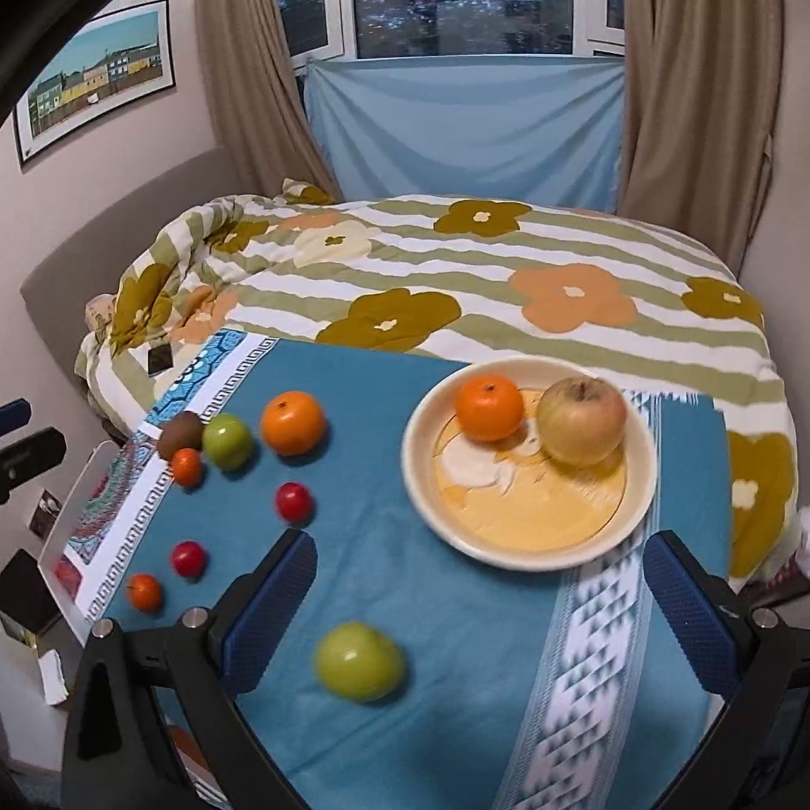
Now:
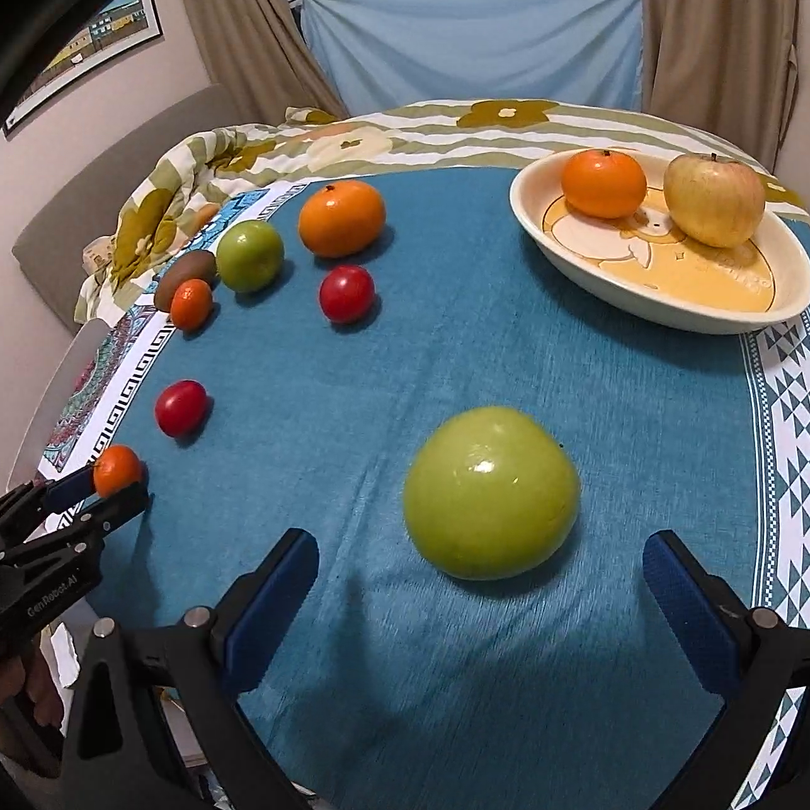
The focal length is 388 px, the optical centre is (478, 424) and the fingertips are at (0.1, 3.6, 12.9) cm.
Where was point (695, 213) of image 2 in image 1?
[555, 443]
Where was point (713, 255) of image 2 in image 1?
[572, 472]
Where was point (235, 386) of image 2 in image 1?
[222, 551]
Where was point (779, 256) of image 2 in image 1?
[635, 466]
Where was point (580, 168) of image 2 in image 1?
[468, 402]
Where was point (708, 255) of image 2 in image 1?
[567, 473]
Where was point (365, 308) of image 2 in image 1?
[303, 517]
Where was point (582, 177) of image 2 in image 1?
[469, 410]
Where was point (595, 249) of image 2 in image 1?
[468, 478]
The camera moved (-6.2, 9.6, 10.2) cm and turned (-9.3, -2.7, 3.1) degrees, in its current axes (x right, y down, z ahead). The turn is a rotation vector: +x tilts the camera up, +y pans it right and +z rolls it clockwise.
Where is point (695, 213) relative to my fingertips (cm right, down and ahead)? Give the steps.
Same point in image 1: (555, 443)
Lens distortion: too large to triangulate
Depth by eye ≈ 18.1 cm
Right of the camera ≈ 13.1 cm
Down from the camera ≈ -12.8 cm
Offset = (right, down, depth) - fingertips = (13.1, -12.8, 18.1) - (0.1, 3.6, 12.9) = (13.0, -16.4, 5.2) cm
Between the fingers? no
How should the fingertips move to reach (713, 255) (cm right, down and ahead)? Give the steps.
Same point in image 1: (572, 472)
Lens distortion: too large to triangulate
Depth by eye ≈ 20.3 cm
Right of the camera ≈ 15.5 cm
Down from the camera ≈ -11.2 cm
Offset = (right, down, depth) - fingertips = (15.5, -11.2, 20.3) - (0.1, 3.6, 12.9) = (15.4, -14.8, 7.4) cm
Between the fingers? no
